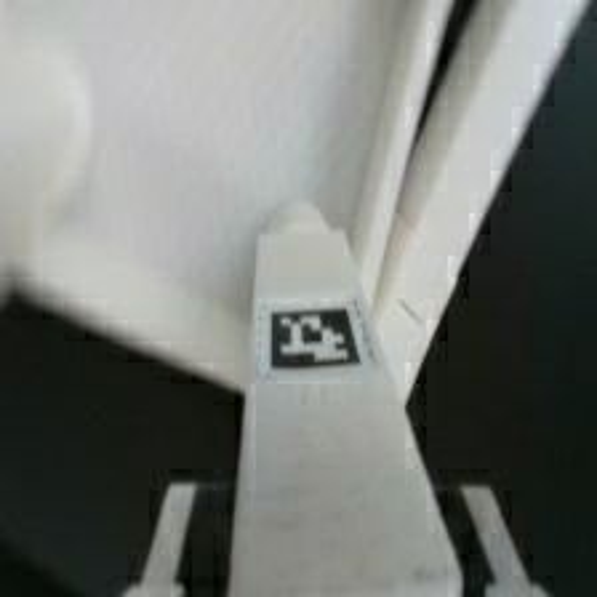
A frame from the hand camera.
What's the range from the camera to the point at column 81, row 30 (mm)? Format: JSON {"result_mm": 163}
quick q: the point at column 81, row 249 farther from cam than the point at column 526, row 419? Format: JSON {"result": false}
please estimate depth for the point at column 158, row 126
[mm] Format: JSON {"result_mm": 172}
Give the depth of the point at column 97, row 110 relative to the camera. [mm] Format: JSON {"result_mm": 169}
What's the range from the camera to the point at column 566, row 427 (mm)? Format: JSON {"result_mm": 214}
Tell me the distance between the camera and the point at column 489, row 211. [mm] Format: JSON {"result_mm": 190}
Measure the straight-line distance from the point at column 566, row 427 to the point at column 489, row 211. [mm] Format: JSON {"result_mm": 81}
